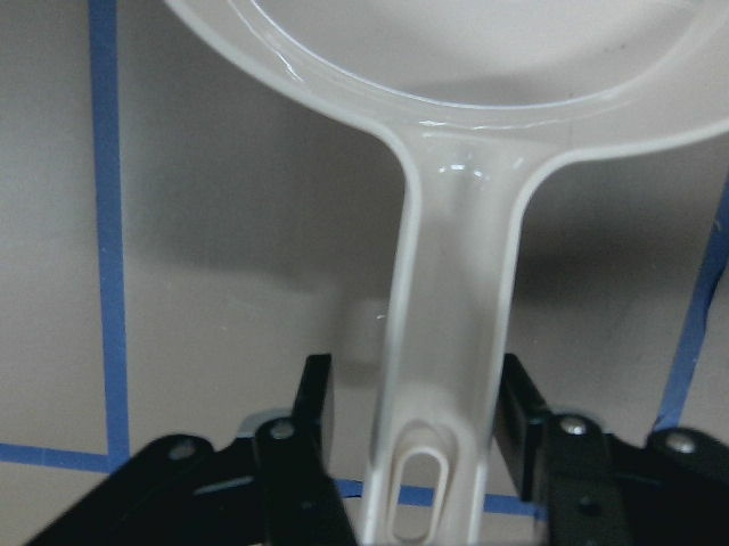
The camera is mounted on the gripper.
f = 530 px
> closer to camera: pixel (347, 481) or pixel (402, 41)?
pixel (402, 41)
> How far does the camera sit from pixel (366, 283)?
8.3 inches
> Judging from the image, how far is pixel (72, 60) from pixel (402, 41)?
4.9 inches
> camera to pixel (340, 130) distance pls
7.9 inches
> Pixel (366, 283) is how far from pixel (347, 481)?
3.5 inches
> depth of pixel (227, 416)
8.9 inches
